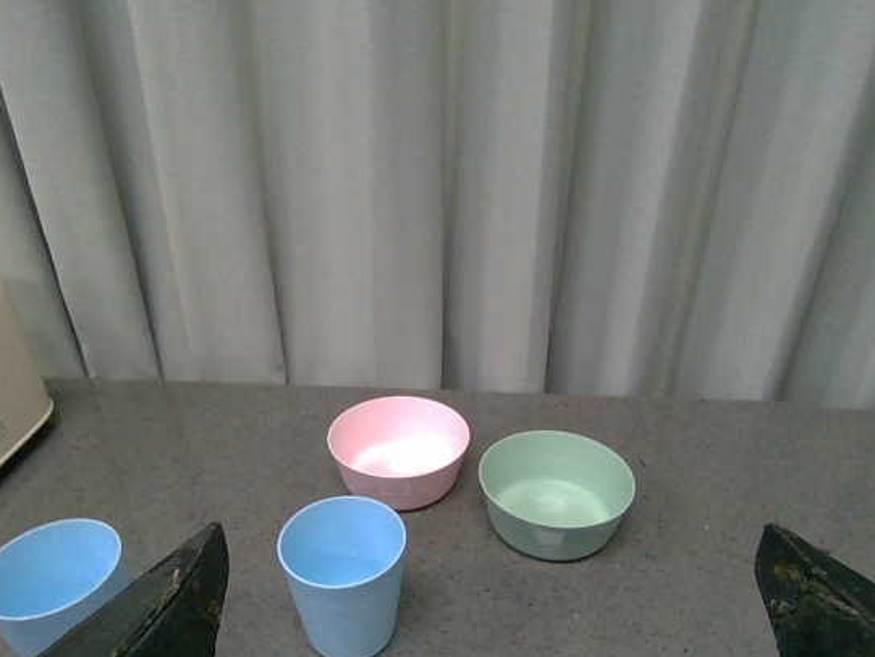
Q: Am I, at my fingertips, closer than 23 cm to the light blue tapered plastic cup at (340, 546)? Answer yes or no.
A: no
